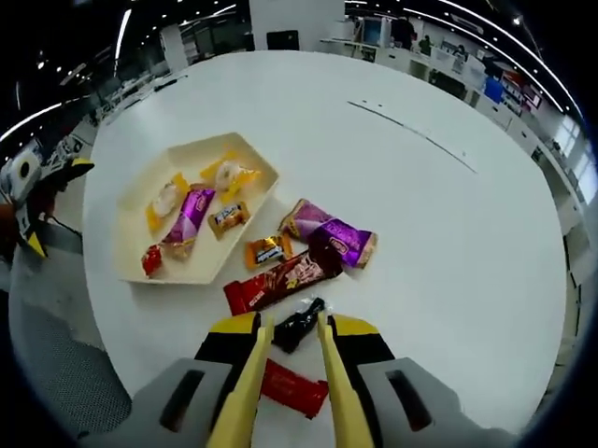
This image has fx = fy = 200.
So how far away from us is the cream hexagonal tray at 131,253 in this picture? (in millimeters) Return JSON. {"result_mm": 167}
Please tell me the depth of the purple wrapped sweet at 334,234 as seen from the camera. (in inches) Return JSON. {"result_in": 6.5}
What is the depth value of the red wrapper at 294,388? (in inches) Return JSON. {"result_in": 4.2}
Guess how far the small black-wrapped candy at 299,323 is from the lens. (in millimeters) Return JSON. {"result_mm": 138}
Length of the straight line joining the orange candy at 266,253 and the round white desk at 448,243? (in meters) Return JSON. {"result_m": 0.195}
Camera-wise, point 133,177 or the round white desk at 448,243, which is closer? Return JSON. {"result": "round white desk at 448,243"}
